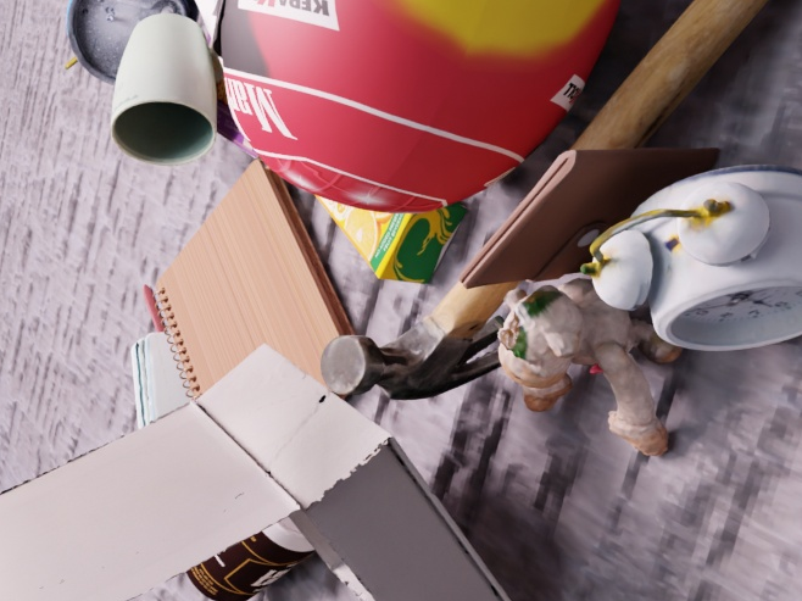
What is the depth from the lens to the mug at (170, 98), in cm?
92.1
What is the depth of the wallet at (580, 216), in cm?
53.0
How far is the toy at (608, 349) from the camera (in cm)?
54.6
